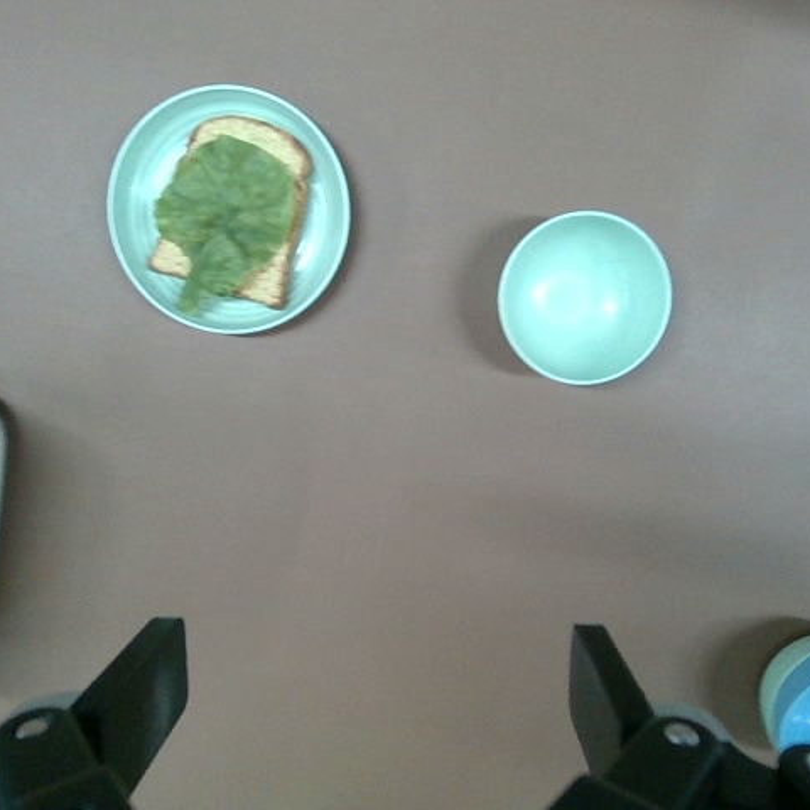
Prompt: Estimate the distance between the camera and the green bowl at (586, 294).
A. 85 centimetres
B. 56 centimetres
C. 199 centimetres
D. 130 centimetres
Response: B

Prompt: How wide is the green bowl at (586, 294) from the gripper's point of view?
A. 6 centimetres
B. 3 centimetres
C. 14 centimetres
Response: C

